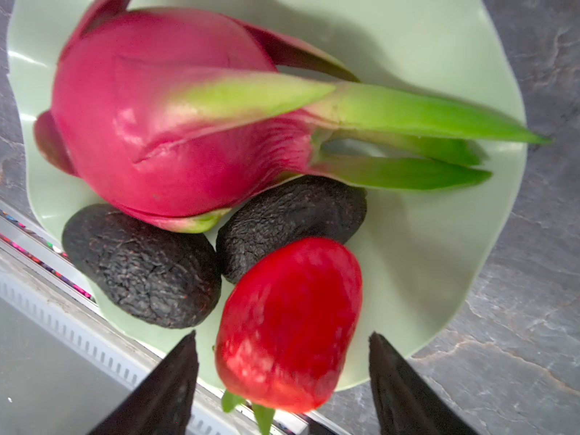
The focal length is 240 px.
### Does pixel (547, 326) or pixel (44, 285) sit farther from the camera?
Pixel (44, 285).

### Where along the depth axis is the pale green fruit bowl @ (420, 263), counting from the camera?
10.7 cm.

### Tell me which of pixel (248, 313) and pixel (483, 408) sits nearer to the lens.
Pixel (248, 313).

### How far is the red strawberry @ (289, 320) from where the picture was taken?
8.6 cm.

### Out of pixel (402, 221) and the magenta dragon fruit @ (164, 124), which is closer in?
The magenta dragon fruit @ (164, 124).

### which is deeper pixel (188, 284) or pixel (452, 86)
Pixel (188, 284).

